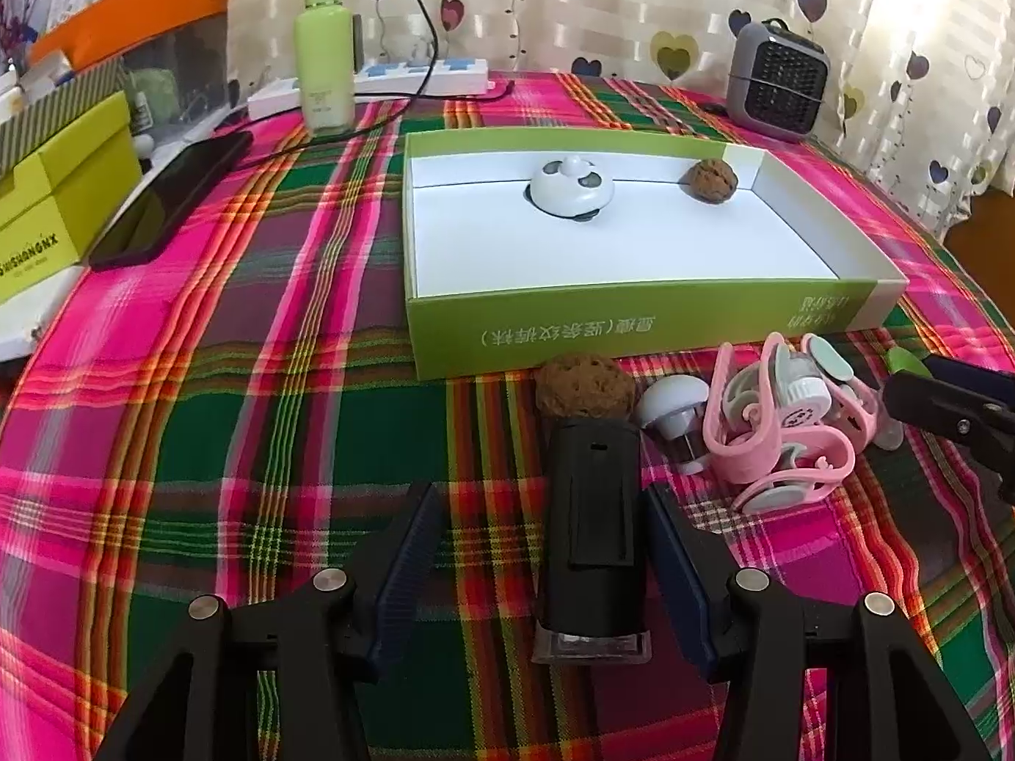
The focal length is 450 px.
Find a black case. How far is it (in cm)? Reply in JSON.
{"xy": [594, 528], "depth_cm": 10.5}
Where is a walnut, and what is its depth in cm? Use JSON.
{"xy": [708, 177], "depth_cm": 24.5}
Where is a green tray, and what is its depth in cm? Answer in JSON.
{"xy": [578, 329], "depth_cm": 14.6}
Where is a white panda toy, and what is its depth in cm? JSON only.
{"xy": [569, 191], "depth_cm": 21.7}
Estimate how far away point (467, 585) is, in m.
0.110
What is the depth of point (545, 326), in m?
0.141
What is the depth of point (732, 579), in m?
0.073
